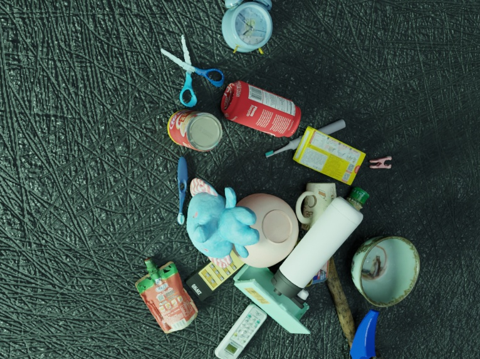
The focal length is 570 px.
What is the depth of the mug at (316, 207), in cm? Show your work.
Edges: (335, 184), (301, 225)
True span ≈ 11.0 cm
Span in the image = √((335 − 301)² + (225 − 184)²) = 53 px
Distance from the camera = focal length × true span / span in the image = 570 × 11.0 / 53 = 118.3 cm
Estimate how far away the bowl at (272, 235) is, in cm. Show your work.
Edges: (267, 194), (267, 267)
True span ≈ 14.6 cm
Span in the image = 267 − 194 = 73 px
Distance from the camera = focal length × true span / span in the image = 570 × 14.6 / 73 = 114.0 cm
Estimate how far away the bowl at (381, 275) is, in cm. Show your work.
Edges: (385, 236), (385, 307)
True span ≈ 15.8 cm
Span in the image = 307 − 236 = 71 px
Distance from the camera = focal length × true span / span in the image = 570 × 15.8 / 71 = 126.8 cm
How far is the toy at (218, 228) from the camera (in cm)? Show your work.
Edges: (226, 187), (225, 266)
True span ≈ 14.7 cm
Span in the image = √((226 − 225)² + (266 − 187)²) = 79 px
Distance from the camera = focal length × true span / span in the image = 570 × 14.7 / 79 = 106.1 cm
